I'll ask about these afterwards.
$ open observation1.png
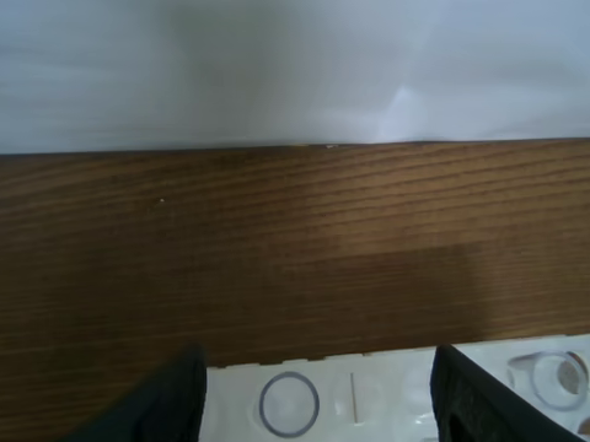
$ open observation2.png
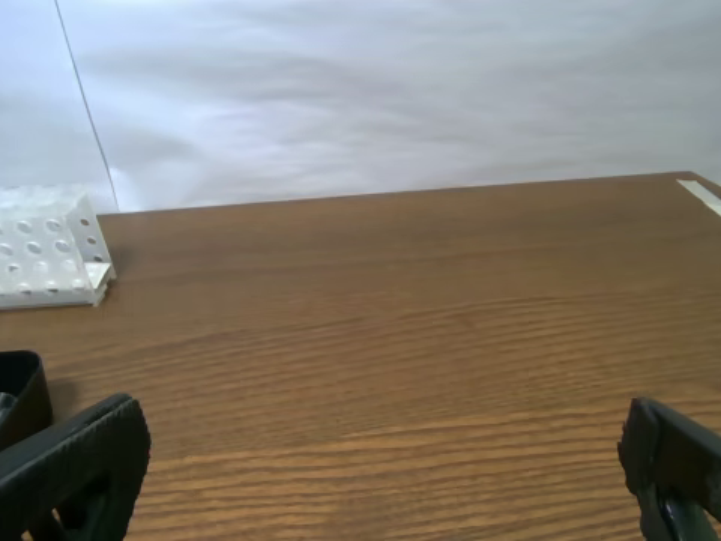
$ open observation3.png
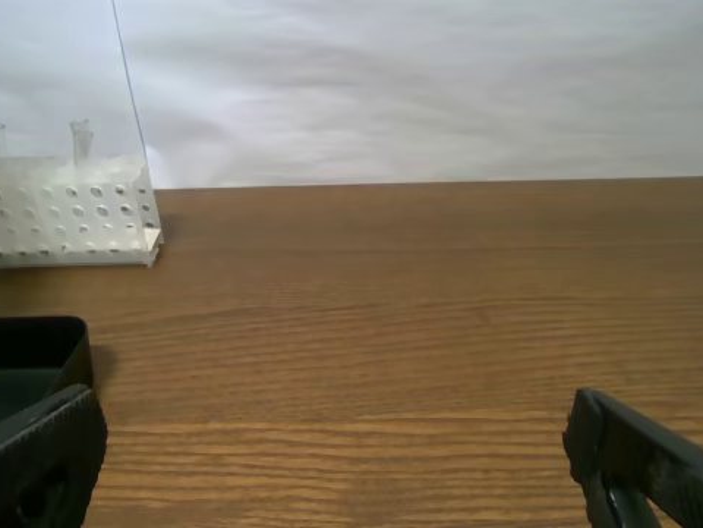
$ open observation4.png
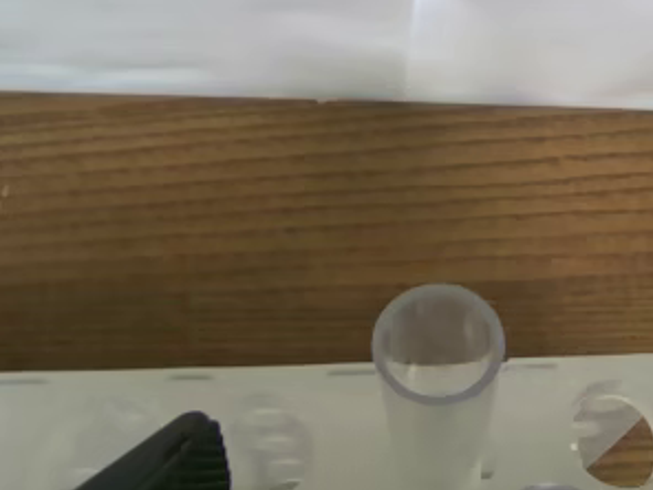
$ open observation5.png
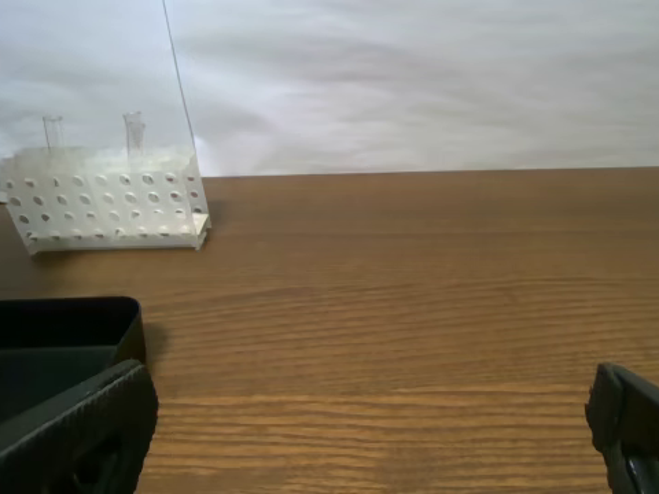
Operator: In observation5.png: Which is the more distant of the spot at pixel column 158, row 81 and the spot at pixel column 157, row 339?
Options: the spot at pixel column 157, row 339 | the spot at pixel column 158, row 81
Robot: the spot at pixel column 158, row 81
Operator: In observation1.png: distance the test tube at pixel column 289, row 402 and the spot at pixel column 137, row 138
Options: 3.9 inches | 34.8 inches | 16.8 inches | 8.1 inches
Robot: 8.1 inches
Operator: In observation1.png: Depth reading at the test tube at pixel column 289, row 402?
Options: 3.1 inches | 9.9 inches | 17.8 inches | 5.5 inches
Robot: 5.5 inches
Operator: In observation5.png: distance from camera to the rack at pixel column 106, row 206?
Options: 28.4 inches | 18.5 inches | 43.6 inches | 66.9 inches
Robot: 18.5 inches
